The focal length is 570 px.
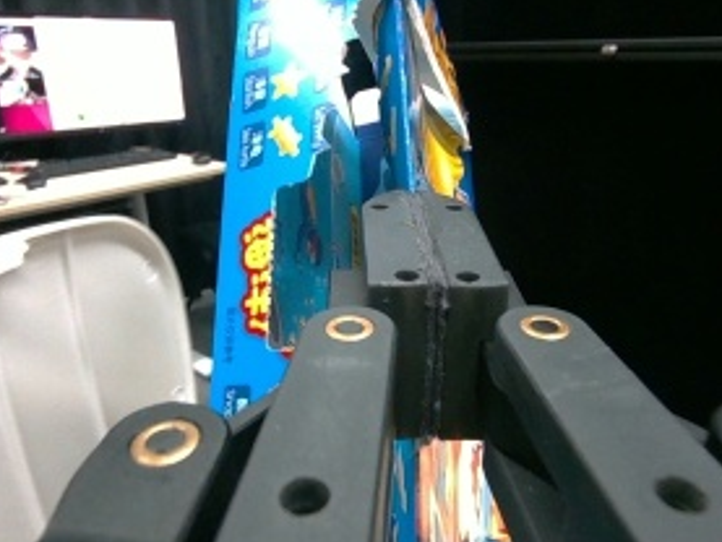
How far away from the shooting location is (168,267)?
0.755 ft

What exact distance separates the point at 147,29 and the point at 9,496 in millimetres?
2042

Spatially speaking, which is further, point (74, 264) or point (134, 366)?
point (134, 366)

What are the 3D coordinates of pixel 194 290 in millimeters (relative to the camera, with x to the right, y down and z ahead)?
(-723, 84, 2474)

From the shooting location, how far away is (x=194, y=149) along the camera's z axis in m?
2.241

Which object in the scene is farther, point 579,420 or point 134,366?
point 134,366

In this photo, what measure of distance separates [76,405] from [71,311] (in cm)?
3.3

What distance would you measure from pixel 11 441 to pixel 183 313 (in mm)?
85

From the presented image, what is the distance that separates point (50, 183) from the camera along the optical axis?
1.530 meters

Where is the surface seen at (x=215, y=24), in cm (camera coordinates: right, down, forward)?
(-56.4, -95.2, 216.6)

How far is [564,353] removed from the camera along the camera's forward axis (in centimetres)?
7.2

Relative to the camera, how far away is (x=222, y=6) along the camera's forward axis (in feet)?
7.097

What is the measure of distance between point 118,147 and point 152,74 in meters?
0.283

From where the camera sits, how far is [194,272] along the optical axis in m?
2.446

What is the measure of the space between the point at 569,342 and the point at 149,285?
0.188 m

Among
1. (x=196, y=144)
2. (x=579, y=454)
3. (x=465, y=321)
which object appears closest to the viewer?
(x=579, y=454)

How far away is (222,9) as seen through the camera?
216.6cm

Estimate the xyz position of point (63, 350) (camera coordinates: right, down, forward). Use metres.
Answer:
(-0.097, 0.026, 0.187)

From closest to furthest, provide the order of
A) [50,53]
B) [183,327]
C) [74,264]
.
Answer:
[74,264] < [183,327] < [50,53]

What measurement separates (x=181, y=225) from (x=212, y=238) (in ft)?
0.998

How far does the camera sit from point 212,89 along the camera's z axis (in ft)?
7.331

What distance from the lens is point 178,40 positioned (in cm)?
206.2

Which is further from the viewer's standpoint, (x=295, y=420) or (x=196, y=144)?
(x=196, y=144)
